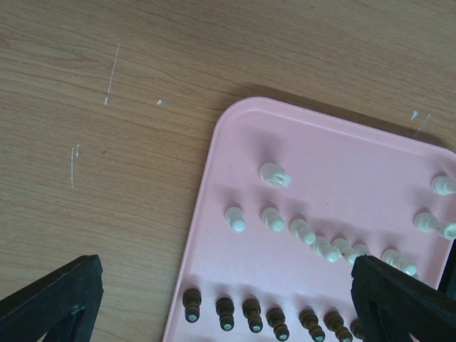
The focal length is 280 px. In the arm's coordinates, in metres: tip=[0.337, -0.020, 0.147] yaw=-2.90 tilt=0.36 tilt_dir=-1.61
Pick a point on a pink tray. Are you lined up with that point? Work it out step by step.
Pink tray: pixel (358, 188)
Where the gripper would land: (211, 200)
Gap right in the picture ≈ 0.125 m
Gap up in the picture ≈ 0.007 m
Picture right, in the arm's axes = (cos(yaw), sin(yaw)) = (cos(-2.90), sin(-2.90)) = (-0.971, -0.239)
Picture up, in the arm's axes = (-sin(yaw), cos(yaw)) = (0.239, -0.971)
Move = gap right · picture right + gap up · picture up = 0.125 · (-0.971, -0.239) + 0.007 · (0.239, -0.971) = (-0.120, -0.037) m
New position = tip + move = (0.337, -0.020) + (-0.120, -0.037) = (0.217, -0.057) m
Length of the move = √((-0.120)² + (-0.037)²) = 0.126 m
Lined up (within 0.02 m)? 0.126 ≥ 0.02, so no
